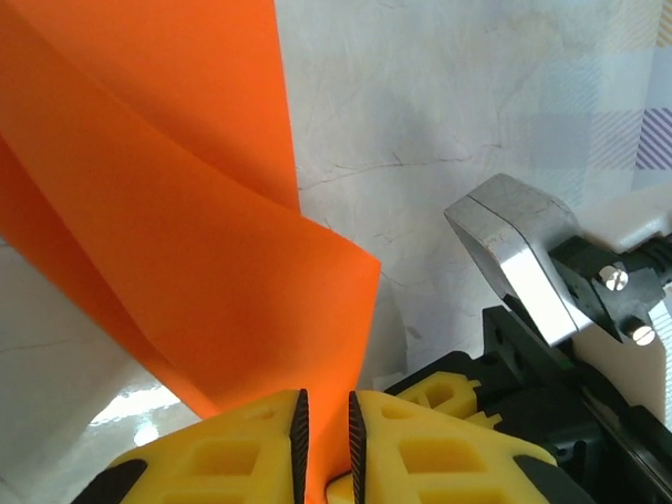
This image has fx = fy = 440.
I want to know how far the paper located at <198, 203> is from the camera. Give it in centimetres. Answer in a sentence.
I'd say 9.1 centimetres.

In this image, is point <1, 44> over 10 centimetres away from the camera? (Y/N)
N

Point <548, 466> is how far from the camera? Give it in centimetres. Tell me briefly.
6.2 centimetres or so.

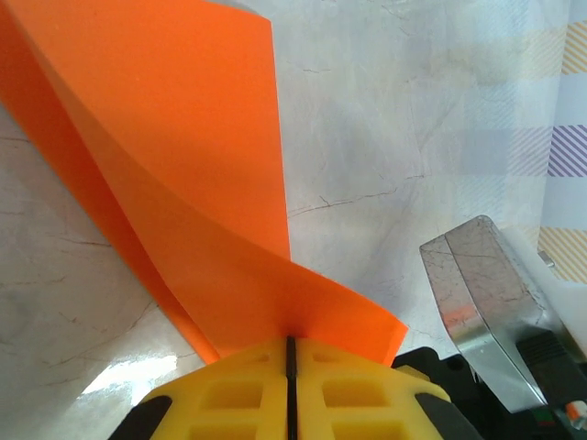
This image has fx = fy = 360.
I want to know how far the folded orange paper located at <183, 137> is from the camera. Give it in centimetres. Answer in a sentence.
I'd say 9.7 centimetres.

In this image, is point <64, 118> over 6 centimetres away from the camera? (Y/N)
Y

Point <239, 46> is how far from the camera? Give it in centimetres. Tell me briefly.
10.8 centimetres or so.

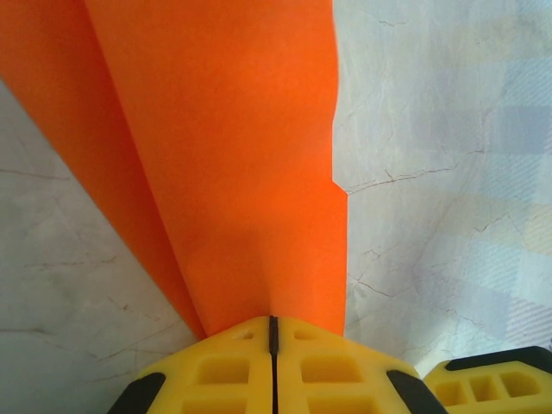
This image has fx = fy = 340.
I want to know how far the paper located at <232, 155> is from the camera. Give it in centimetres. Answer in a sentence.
I'd say 7.8 centimetres.

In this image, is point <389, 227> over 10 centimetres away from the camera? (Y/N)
Y

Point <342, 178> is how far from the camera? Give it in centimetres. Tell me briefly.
10.7 centimetres or so.

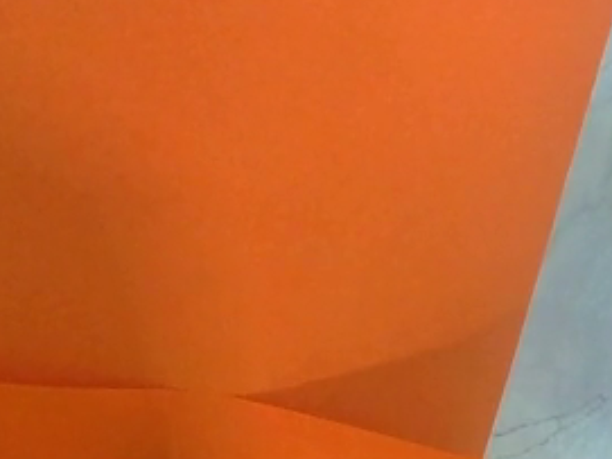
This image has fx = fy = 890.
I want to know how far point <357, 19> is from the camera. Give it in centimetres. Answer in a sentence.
I'd say 9.9 centimetres.

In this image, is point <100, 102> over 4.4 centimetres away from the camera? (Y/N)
Y

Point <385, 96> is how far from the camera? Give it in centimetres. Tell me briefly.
10.5 centimetres or so.

